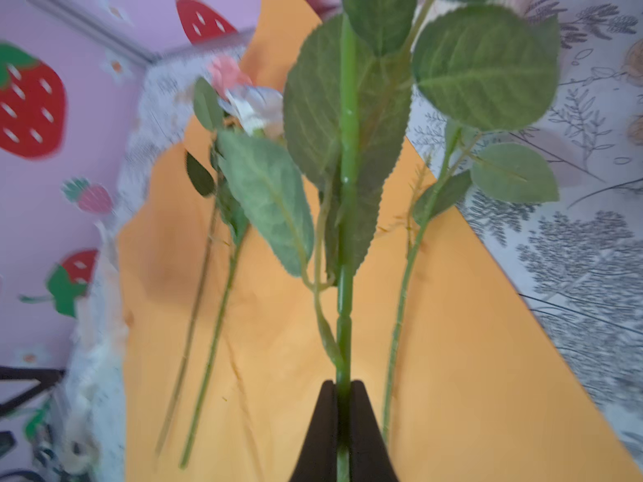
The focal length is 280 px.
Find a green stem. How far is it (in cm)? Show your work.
Pixel: (234, 258)
Edges: (183, 468), (240, 238)
Size in the image = √((240 − 183)² + (468 − 238)²) = 237 px
Actual size ≈ 27.4 cm
Distance = focal length × actual size / size in the image = 280 × 27.4 / 237 = 32.4 cm
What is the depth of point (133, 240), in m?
0.524
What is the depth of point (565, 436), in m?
0.155
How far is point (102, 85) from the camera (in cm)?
61.1
